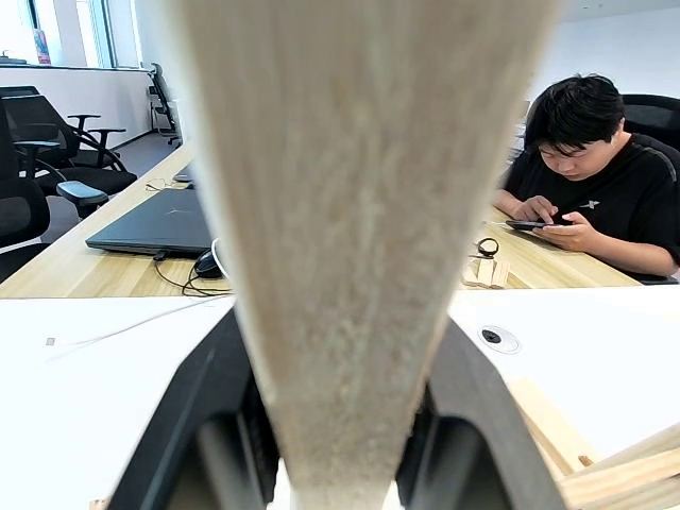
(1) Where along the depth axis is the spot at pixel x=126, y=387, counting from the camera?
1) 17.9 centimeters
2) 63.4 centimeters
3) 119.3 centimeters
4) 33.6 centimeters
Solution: 4
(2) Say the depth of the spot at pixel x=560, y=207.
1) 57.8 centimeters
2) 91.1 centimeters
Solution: 2
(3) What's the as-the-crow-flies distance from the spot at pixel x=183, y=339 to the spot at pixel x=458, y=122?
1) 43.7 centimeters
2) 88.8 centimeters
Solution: 1
